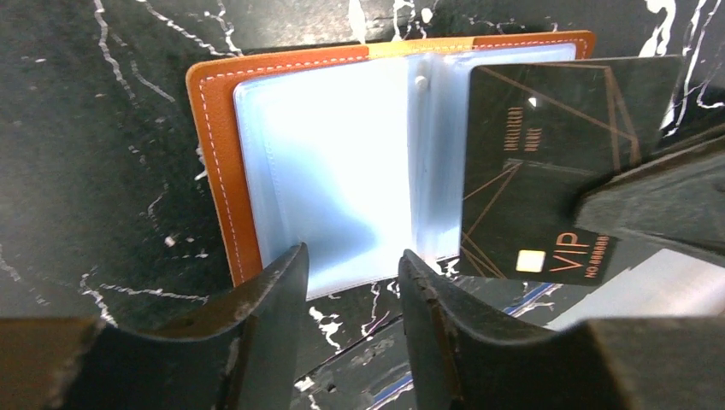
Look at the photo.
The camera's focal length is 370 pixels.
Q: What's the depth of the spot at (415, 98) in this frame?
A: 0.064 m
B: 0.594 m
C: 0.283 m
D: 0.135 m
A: D: 0.135 m
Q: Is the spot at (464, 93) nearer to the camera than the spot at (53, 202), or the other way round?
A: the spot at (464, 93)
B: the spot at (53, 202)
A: B: the spot at (53, 202)
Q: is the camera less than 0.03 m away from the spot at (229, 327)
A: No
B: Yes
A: A: No
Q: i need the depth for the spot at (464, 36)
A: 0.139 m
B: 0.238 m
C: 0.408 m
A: A: 0.139 m
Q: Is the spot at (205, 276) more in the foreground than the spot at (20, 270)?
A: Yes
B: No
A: B: No
